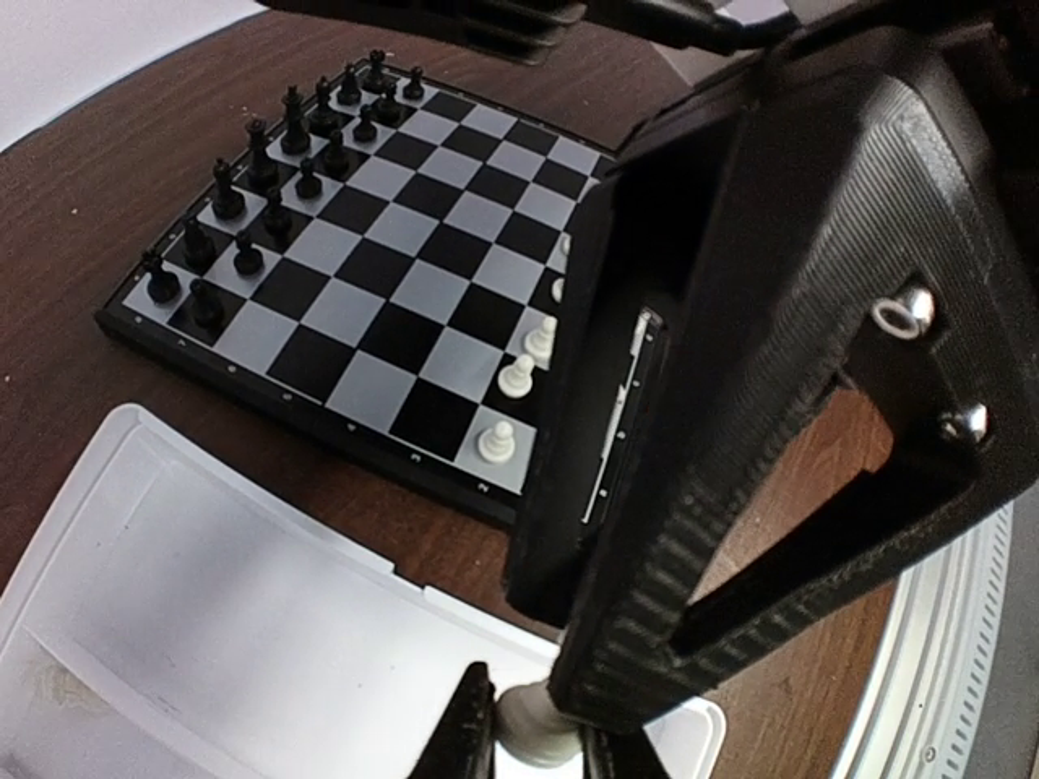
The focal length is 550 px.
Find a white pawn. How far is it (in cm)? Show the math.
Position in the image: (495, 445)
Edges: (496, 422), (496, 463)
Apparent size = 463 - 422 = 41 px
True size ≈ 1.8 cm
Depth = focal length · true size / apparent size = 550 · 1.8 / 41 = 24.1 cm
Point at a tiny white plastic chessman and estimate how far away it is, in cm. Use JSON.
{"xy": [531, 348], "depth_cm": 26.4}
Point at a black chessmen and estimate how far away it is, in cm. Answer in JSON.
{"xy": [164, 284], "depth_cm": 22.6}
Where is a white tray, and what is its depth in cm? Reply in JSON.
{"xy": [197, 632], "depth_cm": 18.4}
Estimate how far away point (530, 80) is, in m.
0.41
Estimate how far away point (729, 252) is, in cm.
5.5
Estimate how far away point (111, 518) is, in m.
0.18
